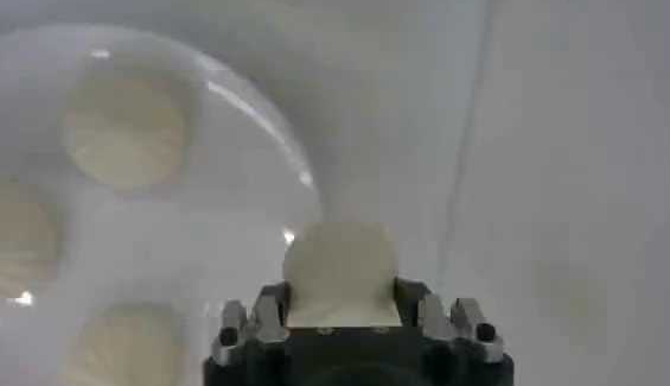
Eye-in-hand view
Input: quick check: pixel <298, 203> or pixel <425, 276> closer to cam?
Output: Pretty sure it's pixel <298, 203>.
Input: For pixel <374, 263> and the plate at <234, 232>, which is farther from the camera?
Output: The plate at <234, 232>.
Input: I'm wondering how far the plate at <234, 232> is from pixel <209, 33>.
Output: I get 161 millimetres.
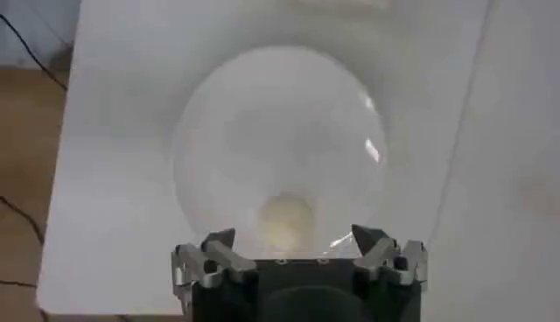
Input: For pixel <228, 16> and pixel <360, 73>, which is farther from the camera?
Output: Pixel <360, 73>.
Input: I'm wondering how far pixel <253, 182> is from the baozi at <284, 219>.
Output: I get 71 millimetres.
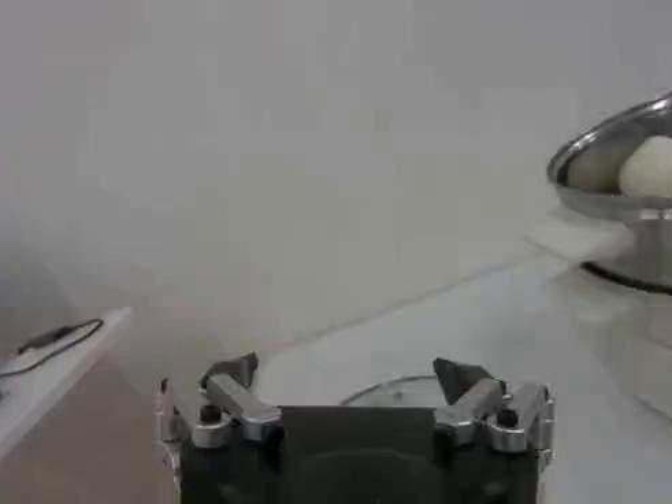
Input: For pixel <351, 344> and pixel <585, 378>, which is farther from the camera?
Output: Pixel <351, 344>.
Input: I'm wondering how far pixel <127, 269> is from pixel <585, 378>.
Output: I get 709 millimetres.
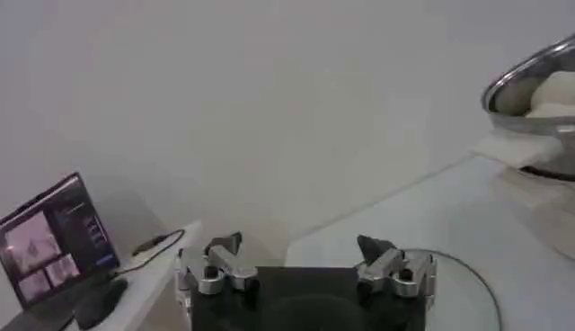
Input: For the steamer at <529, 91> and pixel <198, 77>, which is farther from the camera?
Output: Pixel <198, 77>.
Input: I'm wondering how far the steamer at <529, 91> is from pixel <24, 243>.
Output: I get 1158 millimetres.
